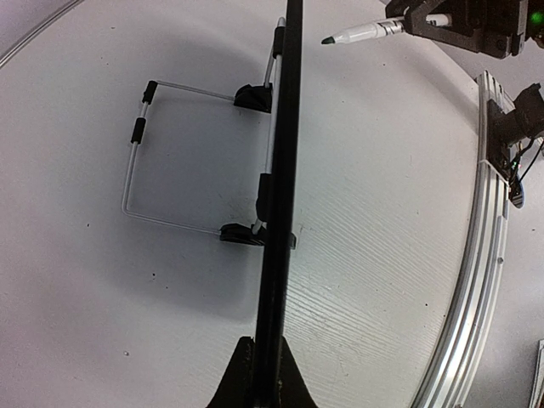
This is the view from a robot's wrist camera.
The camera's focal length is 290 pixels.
Pulling the marker at x=392, y=25 to centre it in the picture: is the leading edge its left or right side?
left

If the marker at x=392, y=25 and the black bar at x=269, y=331 traded places in a tray, with the black bar at x=269, y=331 moving to where the marker at x=392, y=25 is, which way in the image would the black bar at x=269, y=331 move, right or left?
right

